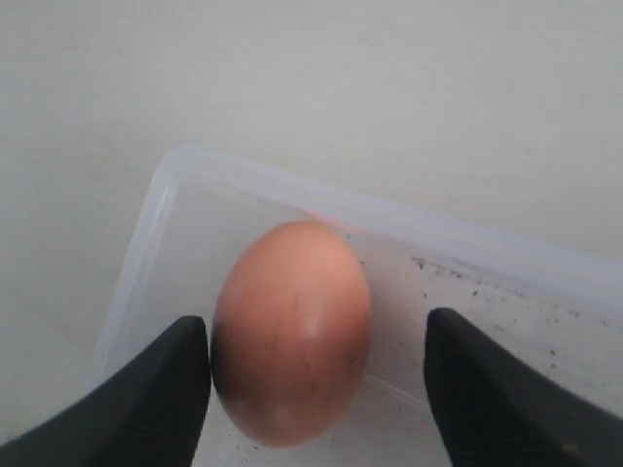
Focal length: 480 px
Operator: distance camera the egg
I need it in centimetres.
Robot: approx. 10.5cm
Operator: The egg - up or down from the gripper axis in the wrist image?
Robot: up
